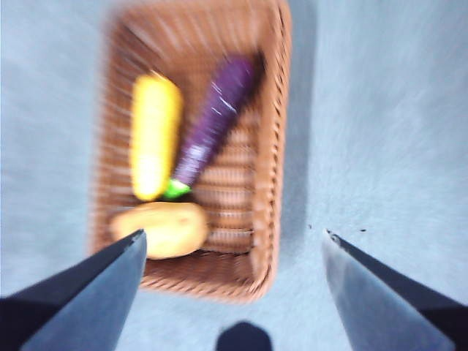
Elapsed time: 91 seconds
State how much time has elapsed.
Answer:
The elapsed time is 91 seconds.
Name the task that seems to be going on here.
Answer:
picking or placing toy produce
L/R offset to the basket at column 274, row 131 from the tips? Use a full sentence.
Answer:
The TCP must translate sideways to align with the basket at column 274, row 131, by 0.03 m right.
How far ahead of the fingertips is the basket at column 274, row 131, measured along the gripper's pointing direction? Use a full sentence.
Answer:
The forward offset of the basket at column 274, row 131 from the gripper's fingertips along the tool axis is 0.18 m.
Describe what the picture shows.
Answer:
A blurry view from above shows a gripper over a brown woven basket holding a yellow item, a purple item with a green tip and a tan rounded item on a blue-grey surface.
